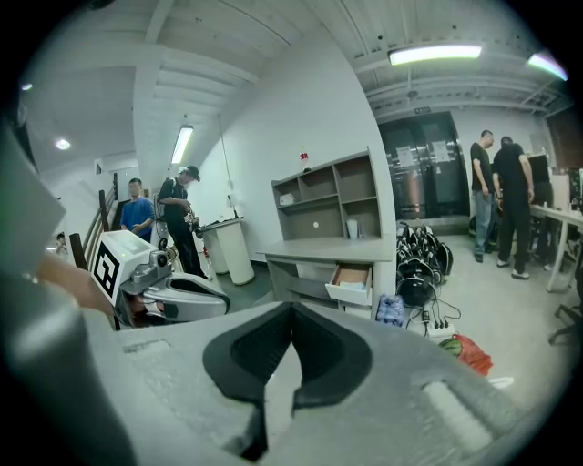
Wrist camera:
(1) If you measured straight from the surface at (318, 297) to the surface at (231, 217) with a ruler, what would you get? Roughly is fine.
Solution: The distance is about 1.6 m.
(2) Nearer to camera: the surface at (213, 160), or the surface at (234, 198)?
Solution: It's the surface at (234, 198).
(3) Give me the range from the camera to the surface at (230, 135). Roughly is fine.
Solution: The camera is 1.7 m from the surface at (230, 135).
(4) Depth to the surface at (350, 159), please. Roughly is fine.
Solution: Approximately 0.8 m.
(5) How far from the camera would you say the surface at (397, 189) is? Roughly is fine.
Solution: 2.8 m, roughly.
